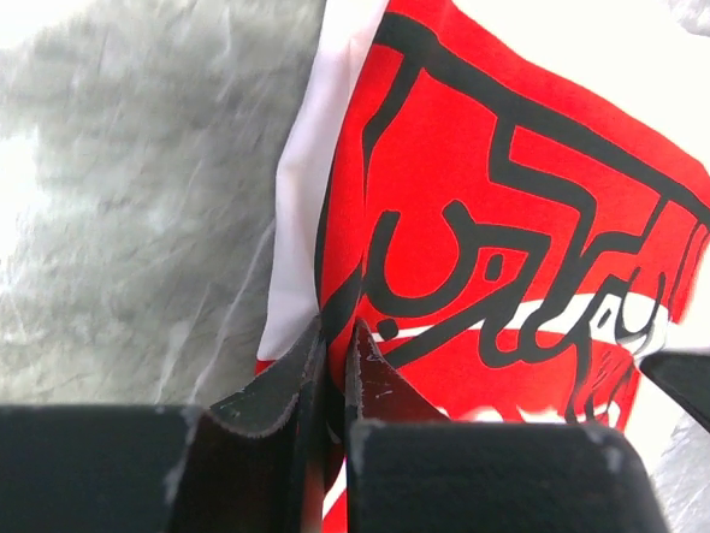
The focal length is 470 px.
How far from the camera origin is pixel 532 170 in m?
0.167

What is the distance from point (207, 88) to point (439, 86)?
0.221 ft

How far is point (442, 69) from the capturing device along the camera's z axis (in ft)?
0.463

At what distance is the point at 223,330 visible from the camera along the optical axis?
0.156m

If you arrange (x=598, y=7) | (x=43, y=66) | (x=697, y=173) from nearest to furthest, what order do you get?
1. (x=43, y=66)
2. (x=598, y=7)
3. (x=697, y=173)

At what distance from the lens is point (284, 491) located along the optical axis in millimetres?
60

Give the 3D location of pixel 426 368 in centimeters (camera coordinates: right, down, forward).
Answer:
(2.6, 3.7, 16.8)

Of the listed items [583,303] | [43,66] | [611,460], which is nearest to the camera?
[611,460]

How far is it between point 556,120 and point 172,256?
0.138m

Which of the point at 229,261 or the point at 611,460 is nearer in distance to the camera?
the point at 611,460

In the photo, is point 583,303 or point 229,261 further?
point 583,303

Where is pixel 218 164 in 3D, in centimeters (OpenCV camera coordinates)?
(-4.0, -3.0, 13.7)

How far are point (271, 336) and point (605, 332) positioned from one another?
144 mm

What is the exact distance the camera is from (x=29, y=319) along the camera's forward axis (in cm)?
12.9

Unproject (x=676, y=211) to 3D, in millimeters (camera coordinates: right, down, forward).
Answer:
(145, -25, 208)

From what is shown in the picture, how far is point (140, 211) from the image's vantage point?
13.2 centimetres

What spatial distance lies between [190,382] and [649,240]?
0.642 ft

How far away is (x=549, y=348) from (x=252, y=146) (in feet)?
0.456

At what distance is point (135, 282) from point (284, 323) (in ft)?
0.156

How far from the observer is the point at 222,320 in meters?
0.155

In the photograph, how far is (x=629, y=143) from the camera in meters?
0.187

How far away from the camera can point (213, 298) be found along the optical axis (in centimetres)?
15.1

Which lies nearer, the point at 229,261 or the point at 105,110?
the point at 105,110
